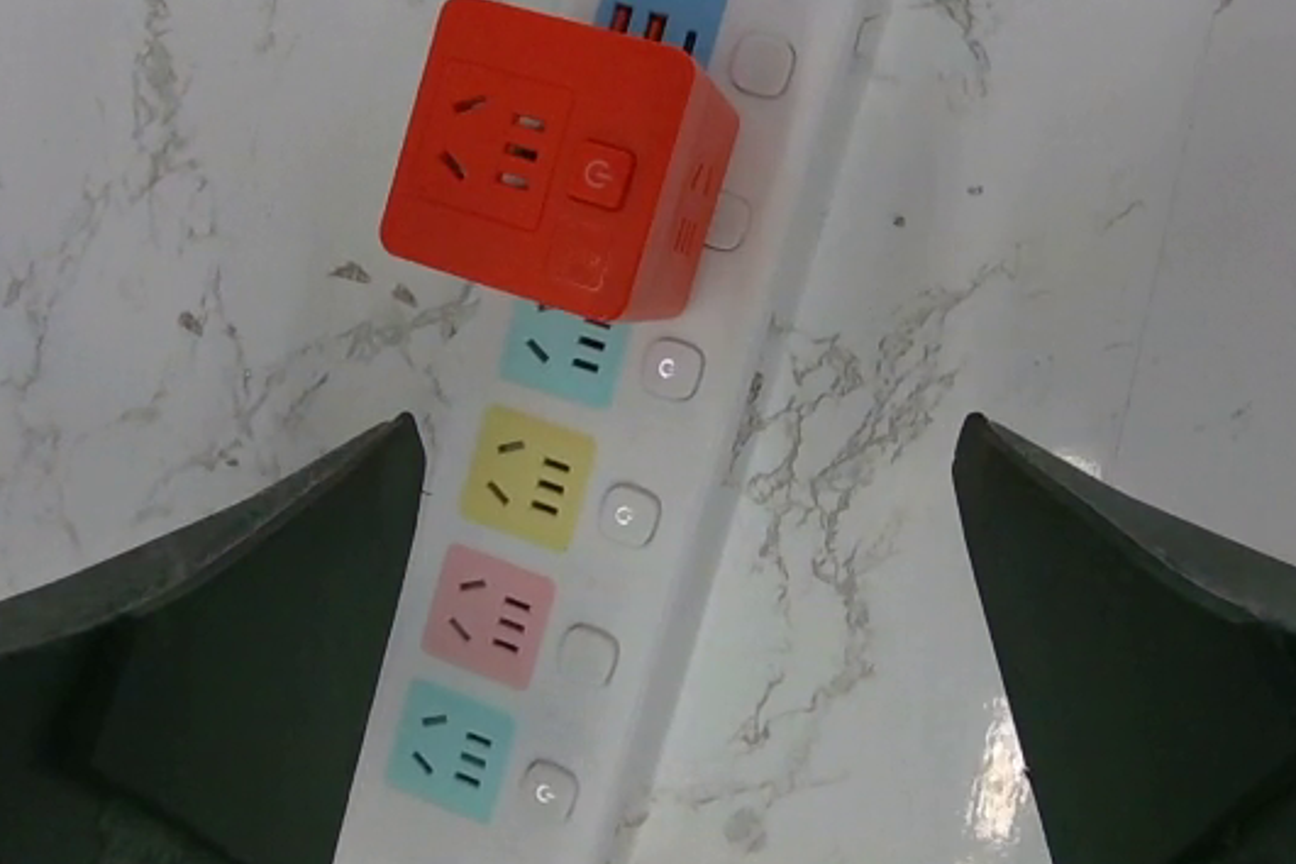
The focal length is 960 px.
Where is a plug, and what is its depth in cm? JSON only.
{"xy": [560, 189], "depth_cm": 20.0}
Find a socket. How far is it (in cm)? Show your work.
Location: (528, 474)
Edges: (509, 532), (546, 423)
Apparent size = √((546 - 509)² + (532 - 423)²) = 115 px
True size ≈ 3.3 cm
Distance from the camera = focal length × true size / apparent size = 960 × 3.3 / 115 = 27.5 cm
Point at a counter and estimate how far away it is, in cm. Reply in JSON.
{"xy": [1141, 91], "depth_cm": 26.1}
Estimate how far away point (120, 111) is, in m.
0.324
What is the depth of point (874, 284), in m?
0.276
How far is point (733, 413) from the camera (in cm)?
28.1
